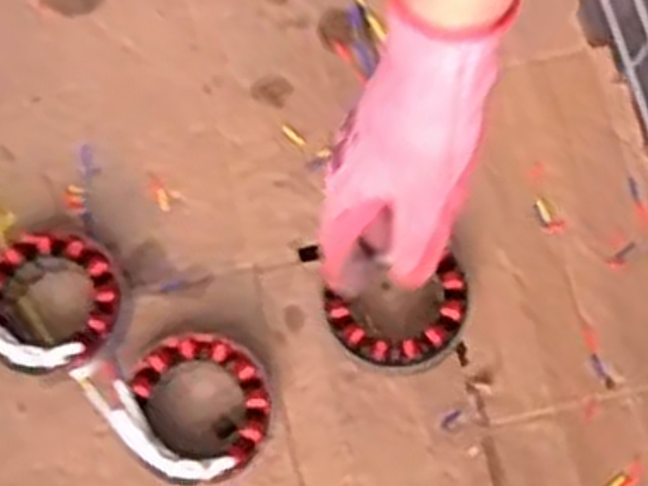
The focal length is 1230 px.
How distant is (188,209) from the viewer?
76.2 centimetres

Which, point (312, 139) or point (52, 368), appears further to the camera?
point (312, 139)

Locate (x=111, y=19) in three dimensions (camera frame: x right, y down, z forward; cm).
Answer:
(-13.7, -14.5, 78.4)

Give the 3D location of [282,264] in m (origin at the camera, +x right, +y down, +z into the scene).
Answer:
(-0.026, 0.013, 0.759)

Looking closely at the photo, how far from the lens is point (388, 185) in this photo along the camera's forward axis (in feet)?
1.682

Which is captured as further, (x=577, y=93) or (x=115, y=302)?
(x=577, y=93)

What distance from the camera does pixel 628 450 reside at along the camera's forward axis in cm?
74.6

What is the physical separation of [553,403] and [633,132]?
0.176m

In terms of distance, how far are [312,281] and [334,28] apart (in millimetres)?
170

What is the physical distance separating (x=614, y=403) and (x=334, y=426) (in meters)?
0.169

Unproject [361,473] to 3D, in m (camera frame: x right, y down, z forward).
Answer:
(0.022, 0.135, 0.737)

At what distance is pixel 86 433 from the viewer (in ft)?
2.423

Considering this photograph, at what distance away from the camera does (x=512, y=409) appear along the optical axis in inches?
29.19

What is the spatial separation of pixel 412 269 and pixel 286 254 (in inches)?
8.67

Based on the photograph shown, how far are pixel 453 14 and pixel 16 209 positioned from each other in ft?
1.274

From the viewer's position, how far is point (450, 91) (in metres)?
0.478

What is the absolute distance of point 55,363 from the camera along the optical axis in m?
0.690

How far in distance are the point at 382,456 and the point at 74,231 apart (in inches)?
9.10

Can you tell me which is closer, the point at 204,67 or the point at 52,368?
the point at 52,368

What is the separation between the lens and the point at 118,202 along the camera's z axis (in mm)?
759

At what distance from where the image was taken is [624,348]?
0.759 m
